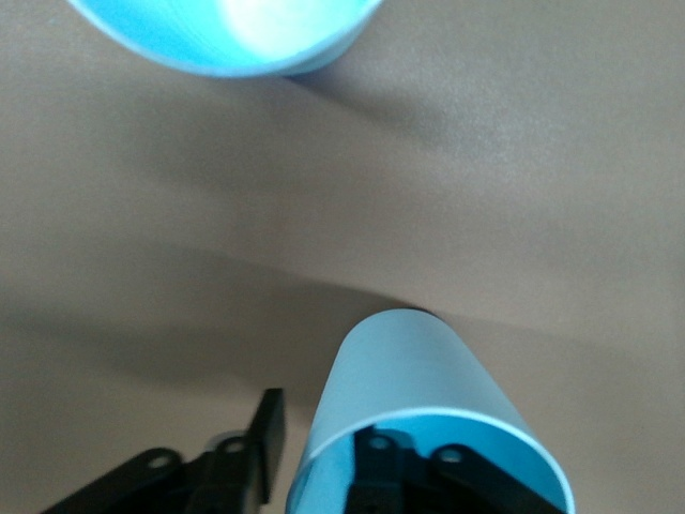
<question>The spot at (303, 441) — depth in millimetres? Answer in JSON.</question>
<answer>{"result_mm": 208}</answer>
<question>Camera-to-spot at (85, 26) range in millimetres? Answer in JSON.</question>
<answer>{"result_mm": 154}</answer>
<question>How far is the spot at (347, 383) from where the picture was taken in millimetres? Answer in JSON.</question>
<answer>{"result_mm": 141}</answer>
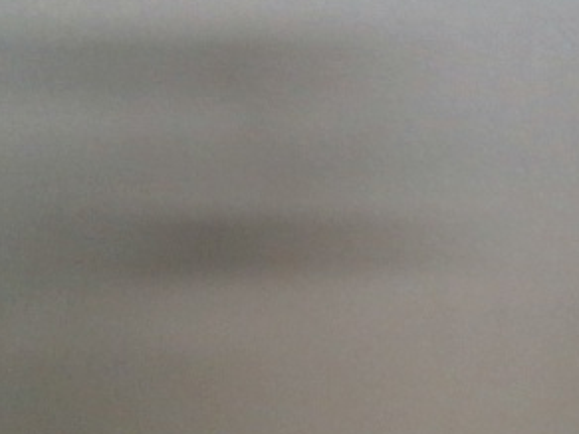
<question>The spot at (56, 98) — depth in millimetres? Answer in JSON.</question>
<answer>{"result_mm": 396}</answer>
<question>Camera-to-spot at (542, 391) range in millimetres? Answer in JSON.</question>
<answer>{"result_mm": 419}</answer>
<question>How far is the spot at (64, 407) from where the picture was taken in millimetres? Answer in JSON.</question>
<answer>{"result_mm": 450}</answer>
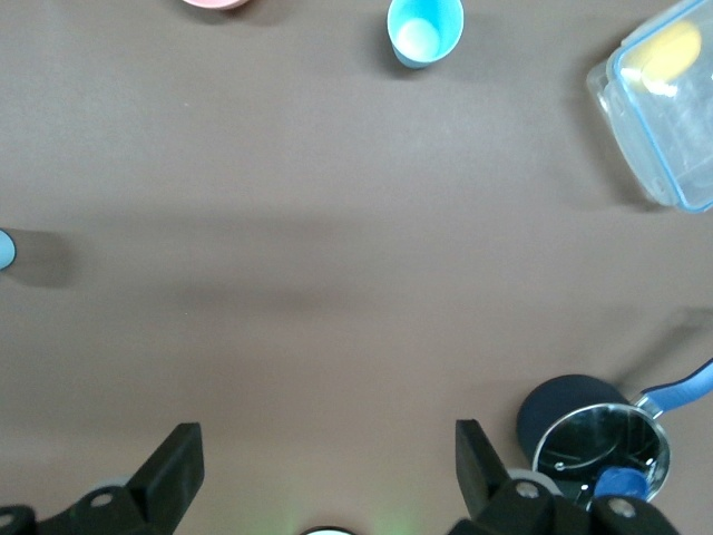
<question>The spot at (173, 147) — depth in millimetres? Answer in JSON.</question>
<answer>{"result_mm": 546}</answer>
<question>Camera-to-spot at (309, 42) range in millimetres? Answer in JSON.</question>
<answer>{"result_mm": 513}</answer>
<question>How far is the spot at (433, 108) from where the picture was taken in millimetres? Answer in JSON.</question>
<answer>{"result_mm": 527}</answer>
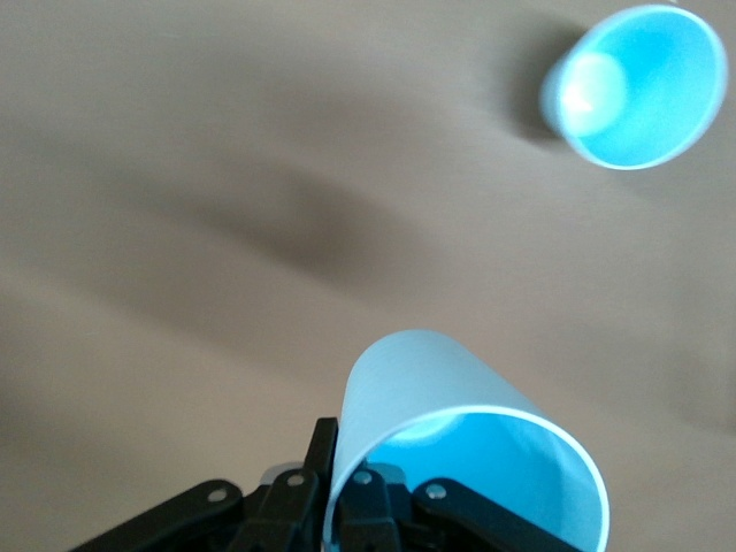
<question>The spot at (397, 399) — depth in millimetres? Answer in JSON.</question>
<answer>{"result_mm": 130}</answer>
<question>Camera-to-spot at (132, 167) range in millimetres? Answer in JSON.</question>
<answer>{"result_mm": 353}</answer>
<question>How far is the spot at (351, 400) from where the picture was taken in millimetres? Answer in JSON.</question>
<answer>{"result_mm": 158}</answer>
